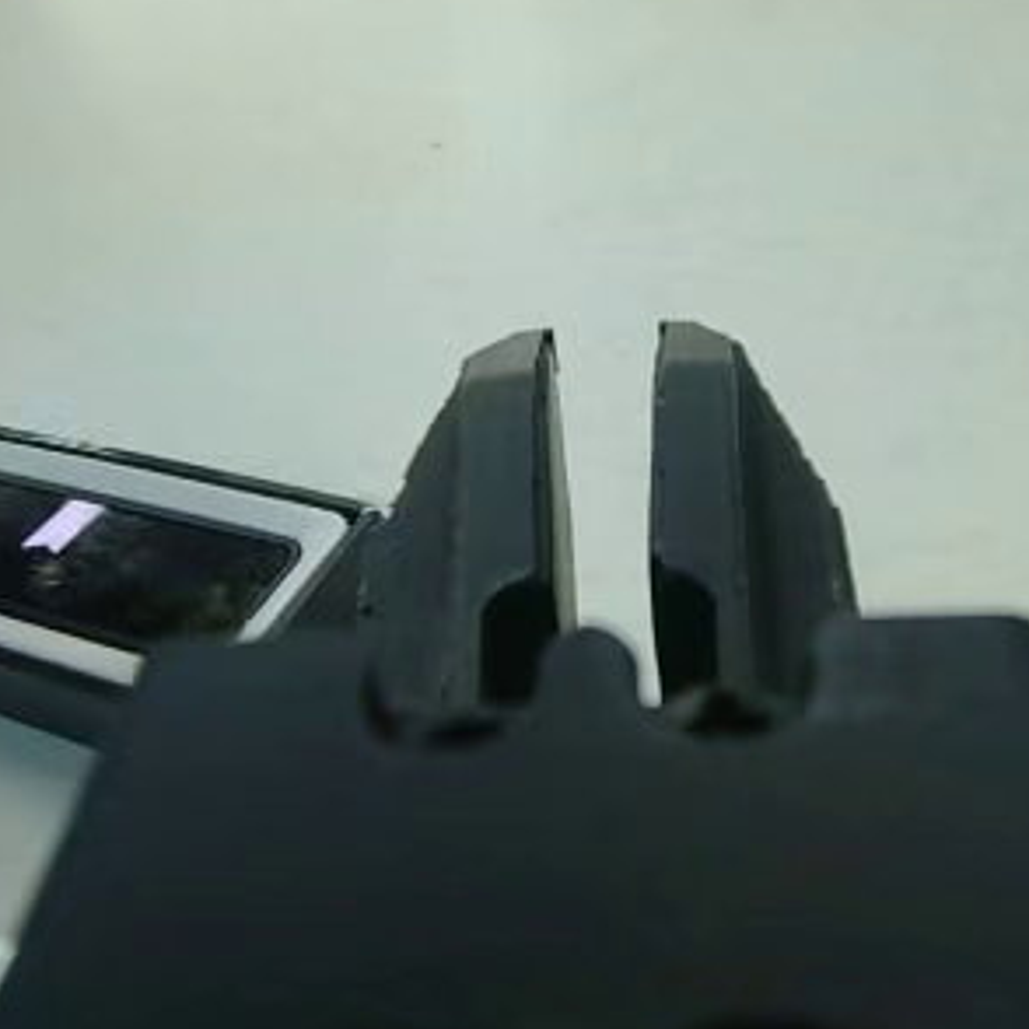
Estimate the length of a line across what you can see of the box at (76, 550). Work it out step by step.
Real size ≈ 5.6 cm
Edge pixels: (38, 727), (99, 450)
Size in the image = sqrt((99 - 38)^2 + (727 - 450)^2) = 284 px
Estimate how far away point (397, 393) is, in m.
0.252
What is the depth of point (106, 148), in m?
0.416
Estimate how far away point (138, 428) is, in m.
0.254
